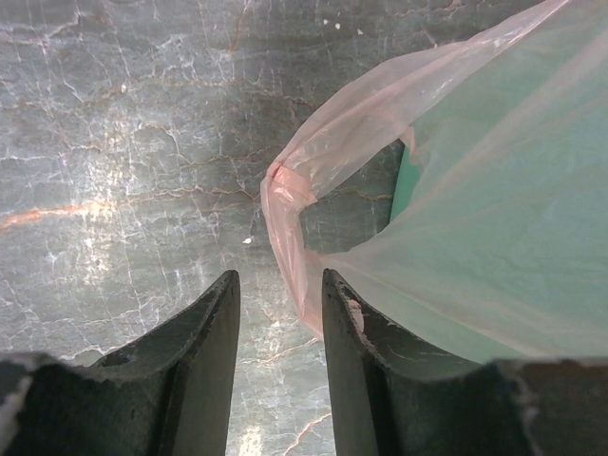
What's the camera depth reading for the spot at (231,23) (m)? roughly 0.217 m
If you measured straight from the spot at (231,23) to the spot at (0,47) with a ruler, what would you get (m)? roughly 0.114 m
How far back from the lens is the spot at (398,185) (m)? roughly 0.261 m
What is the Euclidean distance between the spot at (398,185) and the spot at (446,173) (m)? roughly 0.029 m
